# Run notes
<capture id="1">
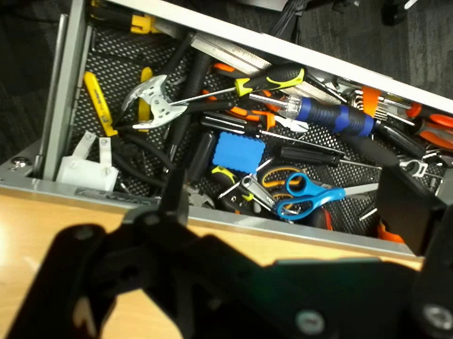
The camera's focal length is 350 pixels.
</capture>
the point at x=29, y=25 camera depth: 121.8 centimetres
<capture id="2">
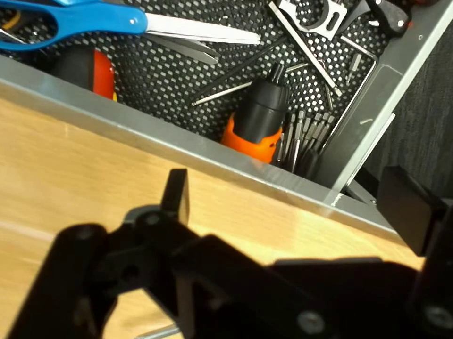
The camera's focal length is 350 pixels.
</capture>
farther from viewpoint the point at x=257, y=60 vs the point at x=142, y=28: the point at x=257, y=60
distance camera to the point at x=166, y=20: 35.3 centimetres
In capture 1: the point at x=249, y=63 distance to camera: 48.4 centimetres
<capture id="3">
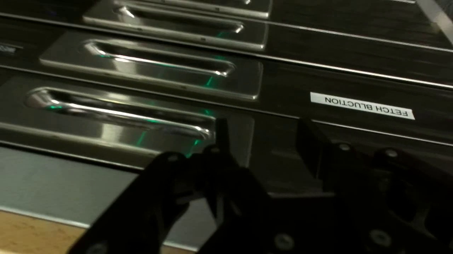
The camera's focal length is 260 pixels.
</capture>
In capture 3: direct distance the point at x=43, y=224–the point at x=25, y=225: 1.0 centimetres
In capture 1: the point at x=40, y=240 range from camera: 41.4 centimetres
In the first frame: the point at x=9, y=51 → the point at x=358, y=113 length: 122.7 centimetres
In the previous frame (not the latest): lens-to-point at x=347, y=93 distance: 42.8 centimetres
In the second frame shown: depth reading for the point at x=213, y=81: 39.7 centimetres
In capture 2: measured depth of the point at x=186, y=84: 39.4 centimetres
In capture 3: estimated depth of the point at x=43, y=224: 15.4 centimetres
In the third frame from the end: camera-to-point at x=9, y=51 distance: 122.6 centimetres
